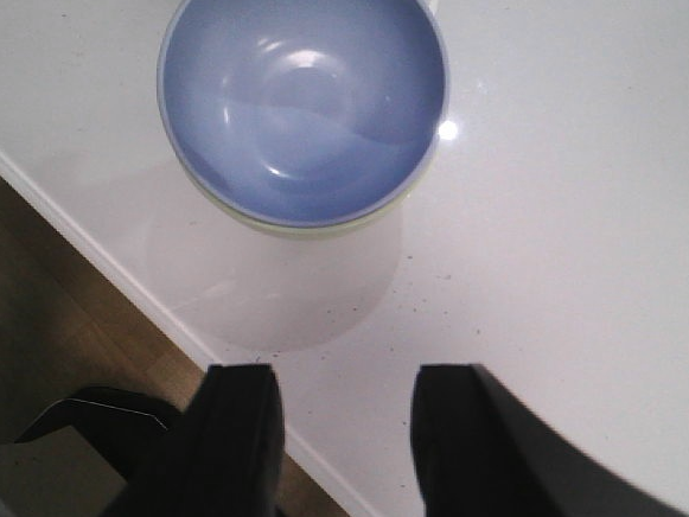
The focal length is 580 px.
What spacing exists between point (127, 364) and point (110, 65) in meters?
0.926

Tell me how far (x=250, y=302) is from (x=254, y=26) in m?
0.146

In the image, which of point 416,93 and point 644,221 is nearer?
point 416,93

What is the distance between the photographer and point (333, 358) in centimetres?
30.8

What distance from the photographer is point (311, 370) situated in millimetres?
306

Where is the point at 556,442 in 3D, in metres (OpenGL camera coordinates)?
(0.030, -0.026, -0.084)

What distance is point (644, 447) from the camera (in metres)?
0.299

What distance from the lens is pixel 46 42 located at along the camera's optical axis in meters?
0.368

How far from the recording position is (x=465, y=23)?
15.05 inches

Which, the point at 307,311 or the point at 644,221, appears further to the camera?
the point at 644,221

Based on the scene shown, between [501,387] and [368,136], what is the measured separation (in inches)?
9.52

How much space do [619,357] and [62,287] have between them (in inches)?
46.03

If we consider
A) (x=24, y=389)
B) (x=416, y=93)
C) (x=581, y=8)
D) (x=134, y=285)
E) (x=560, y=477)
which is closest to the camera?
(x=560, y=477)

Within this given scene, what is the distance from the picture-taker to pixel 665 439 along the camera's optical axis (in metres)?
0.300

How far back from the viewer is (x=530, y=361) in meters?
0.311

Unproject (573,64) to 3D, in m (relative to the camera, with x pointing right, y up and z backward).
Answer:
(0.145, 0.123, -0.374)

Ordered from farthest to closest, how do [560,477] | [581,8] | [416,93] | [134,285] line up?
[581,8]
[134,285]
[416,93]
[560,477]

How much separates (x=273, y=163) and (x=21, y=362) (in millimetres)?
1068

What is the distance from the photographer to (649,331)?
0.318 m

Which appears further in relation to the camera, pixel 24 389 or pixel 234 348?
pixel 24 389

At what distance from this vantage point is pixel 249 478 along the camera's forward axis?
7.9 cm

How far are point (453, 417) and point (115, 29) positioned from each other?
0.366 metres

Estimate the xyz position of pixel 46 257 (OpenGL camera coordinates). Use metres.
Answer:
(-0.635, 0.001, -1.242)
